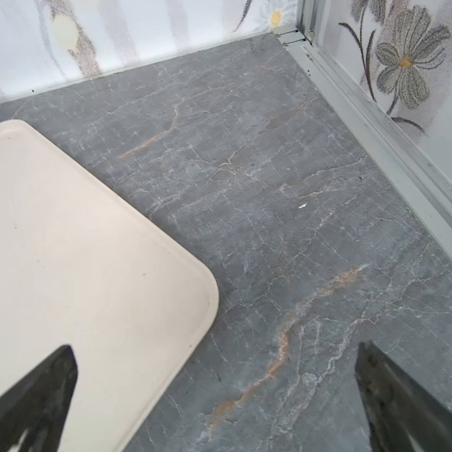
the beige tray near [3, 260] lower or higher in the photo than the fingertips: higher
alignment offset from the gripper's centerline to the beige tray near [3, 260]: 214 millimetres left; 87 millimetres down
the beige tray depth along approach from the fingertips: 166 millimetres
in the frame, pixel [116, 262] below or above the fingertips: above
